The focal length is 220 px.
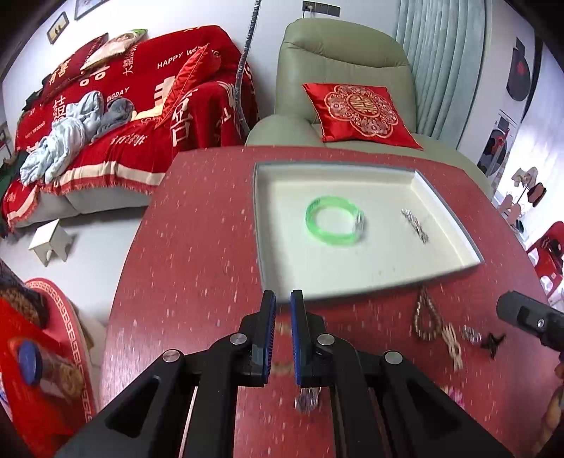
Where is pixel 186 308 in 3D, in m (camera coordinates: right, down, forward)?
(-0.097, 0.067, 0.192)

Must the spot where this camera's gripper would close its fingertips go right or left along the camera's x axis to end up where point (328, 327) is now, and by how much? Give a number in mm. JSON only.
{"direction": "right", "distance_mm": 40}

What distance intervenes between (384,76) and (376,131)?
1.650 feet

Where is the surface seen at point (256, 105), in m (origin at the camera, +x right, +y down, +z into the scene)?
(-0.189, -0.910, 1.256)

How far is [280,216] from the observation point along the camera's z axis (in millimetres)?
276

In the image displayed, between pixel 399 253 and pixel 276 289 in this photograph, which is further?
pixel 399 253

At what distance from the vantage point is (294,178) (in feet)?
1.06

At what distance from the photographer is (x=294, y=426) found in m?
0.13

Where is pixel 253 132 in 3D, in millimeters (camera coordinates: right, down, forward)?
(-96, -338, 612)

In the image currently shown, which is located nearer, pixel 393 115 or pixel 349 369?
pixel 349 369

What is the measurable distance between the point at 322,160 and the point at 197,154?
24.5cm

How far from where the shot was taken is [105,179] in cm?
65.7

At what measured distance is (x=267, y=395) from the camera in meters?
0.15

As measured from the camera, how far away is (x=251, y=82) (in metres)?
1.05

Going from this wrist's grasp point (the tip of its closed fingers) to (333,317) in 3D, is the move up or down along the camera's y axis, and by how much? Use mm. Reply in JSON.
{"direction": "down", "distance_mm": 38}

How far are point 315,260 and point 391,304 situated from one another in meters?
0.10

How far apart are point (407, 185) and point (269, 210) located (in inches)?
10.56

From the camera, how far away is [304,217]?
27.6cm

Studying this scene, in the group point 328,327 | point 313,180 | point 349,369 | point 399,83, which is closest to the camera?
point 349,369

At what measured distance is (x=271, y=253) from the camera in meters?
0.24

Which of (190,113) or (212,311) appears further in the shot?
(190,113)

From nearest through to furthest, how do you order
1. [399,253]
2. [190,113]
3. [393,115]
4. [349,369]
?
[349,369]
[399,253]
[190,113]
[393,115]

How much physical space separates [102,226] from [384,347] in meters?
1.41

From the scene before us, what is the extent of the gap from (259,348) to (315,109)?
3.033 feet

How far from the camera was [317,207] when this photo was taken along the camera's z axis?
0.28m

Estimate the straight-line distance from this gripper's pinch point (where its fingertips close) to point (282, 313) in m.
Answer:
0.07

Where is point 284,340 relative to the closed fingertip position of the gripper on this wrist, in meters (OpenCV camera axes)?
(0.001, 0.053, 0.048)
